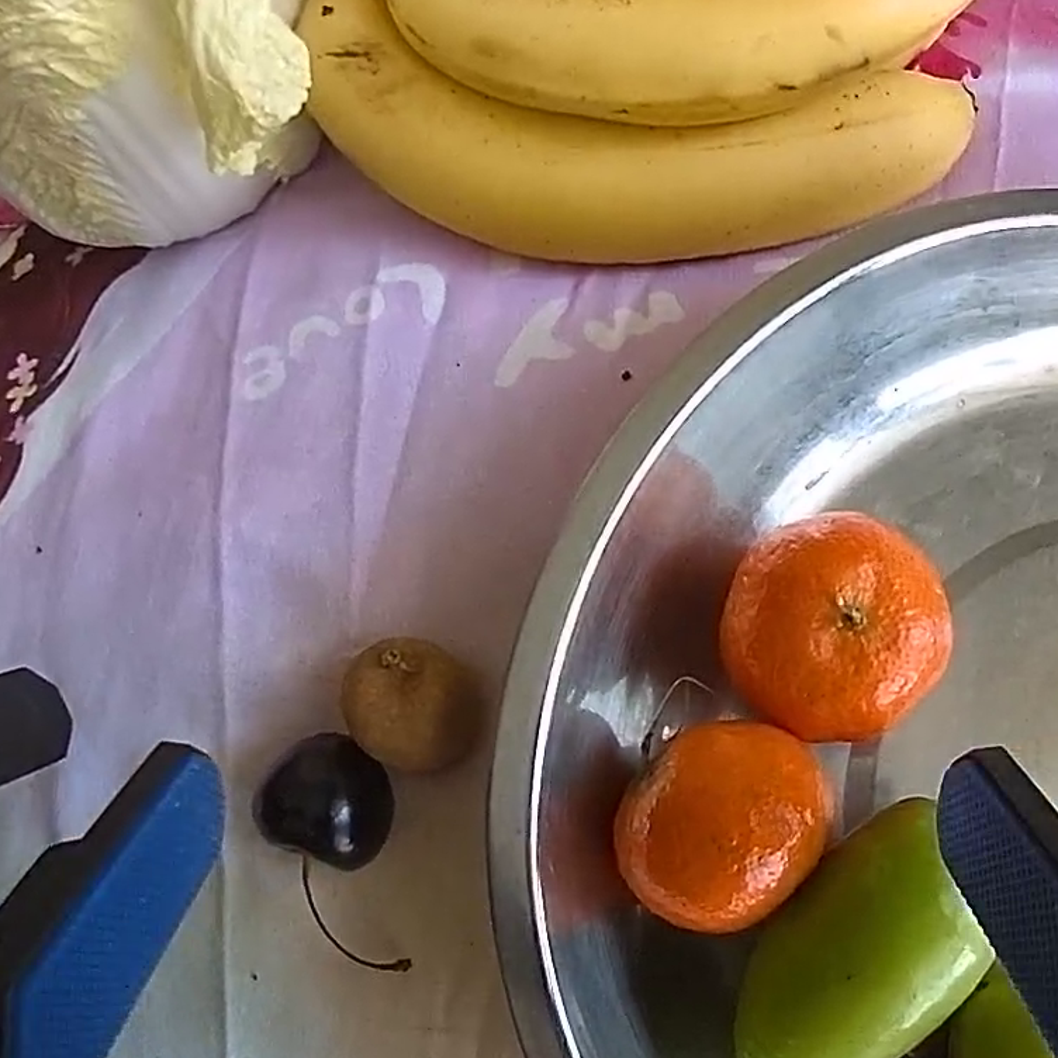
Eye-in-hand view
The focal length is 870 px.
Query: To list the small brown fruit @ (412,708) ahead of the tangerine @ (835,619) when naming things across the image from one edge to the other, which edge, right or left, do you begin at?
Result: Left
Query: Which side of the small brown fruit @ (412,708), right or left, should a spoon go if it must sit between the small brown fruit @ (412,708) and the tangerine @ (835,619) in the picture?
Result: Right
